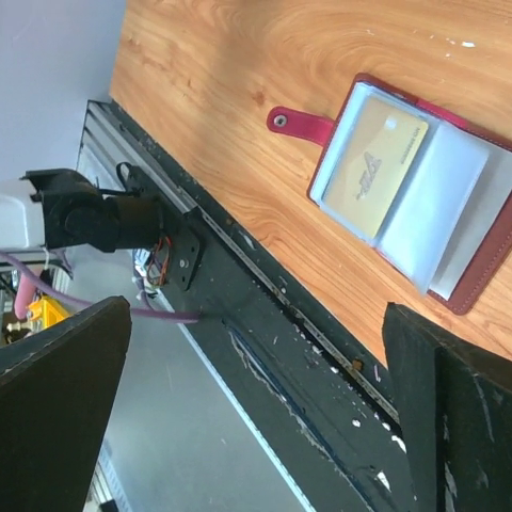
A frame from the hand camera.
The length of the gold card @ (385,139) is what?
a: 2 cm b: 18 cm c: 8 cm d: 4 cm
c
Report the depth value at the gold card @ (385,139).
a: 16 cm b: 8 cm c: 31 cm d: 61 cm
c
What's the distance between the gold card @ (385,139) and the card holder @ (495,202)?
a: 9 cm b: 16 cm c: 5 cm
a
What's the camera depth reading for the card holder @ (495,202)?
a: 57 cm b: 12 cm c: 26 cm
c
